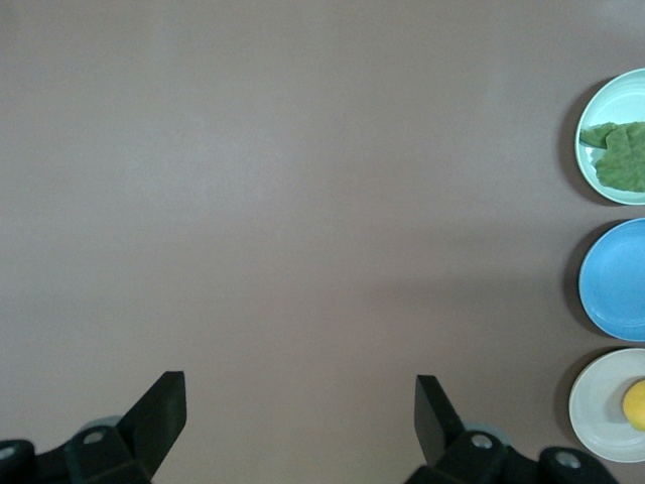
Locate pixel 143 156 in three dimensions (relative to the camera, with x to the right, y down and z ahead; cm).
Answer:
(-29.3, -14.4, 62.6)

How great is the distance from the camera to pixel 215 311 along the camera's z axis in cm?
65.4

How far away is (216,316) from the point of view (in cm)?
65.5

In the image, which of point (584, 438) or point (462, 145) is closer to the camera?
point (462, 145)

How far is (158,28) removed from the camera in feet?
1.972

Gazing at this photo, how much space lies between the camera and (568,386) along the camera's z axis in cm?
65.4

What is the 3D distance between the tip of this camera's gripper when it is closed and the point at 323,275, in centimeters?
47.7

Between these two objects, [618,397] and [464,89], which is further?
[618,397]

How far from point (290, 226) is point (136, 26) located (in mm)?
391

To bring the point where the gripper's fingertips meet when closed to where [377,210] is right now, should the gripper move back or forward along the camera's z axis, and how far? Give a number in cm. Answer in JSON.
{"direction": "forward", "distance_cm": 46.2}

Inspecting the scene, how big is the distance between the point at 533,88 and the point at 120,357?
2.644 ft

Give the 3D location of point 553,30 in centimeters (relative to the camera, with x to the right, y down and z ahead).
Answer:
(34.5, -32.6, 58.5)

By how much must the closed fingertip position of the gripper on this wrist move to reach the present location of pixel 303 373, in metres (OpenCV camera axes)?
(-0.027, 0.154, 0.499)

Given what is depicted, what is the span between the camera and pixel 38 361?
26.58 inches

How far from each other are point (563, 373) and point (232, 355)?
56.0cm

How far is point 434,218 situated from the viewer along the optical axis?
2.051 ft

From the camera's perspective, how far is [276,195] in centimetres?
62.8

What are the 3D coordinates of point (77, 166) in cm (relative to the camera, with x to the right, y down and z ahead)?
(-40.5, -12.9, 63.1)

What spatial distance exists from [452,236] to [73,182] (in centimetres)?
62.3

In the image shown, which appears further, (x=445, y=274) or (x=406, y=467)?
(x=406, y=467)

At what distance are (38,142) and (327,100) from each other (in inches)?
18.58

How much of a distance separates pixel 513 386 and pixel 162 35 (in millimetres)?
805

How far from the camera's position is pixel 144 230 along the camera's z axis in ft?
2.102

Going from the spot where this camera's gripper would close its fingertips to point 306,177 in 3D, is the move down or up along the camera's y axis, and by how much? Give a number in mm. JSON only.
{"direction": "up", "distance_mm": 171}

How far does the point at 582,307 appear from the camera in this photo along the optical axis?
0.636 metres
